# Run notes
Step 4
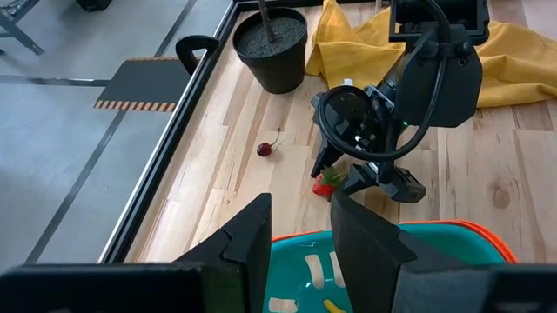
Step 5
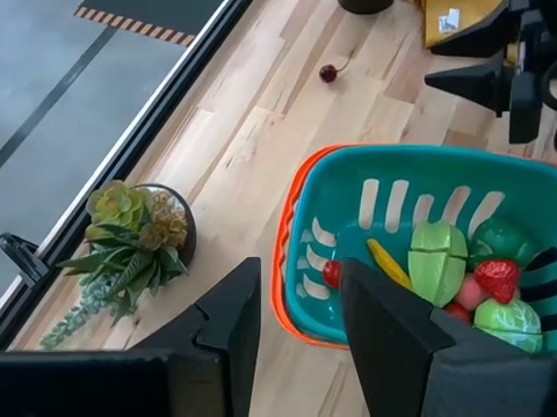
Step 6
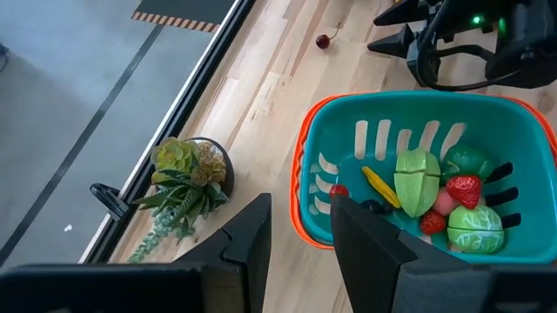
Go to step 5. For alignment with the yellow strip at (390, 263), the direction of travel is right.
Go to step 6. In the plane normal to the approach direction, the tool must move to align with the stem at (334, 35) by 3.1 in to the right and 3.5 in up.
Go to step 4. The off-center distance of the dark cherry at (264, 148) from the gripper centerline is 1.4 in to the left.
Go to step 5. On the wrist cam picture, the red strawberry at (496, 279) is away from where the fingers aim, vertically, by 3.8 in down.
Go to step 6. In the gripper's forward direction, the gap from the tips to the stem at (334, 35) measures 16.2 in.
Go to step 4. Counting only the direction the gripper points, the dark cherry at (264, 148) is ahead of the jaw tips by 12.3 in.
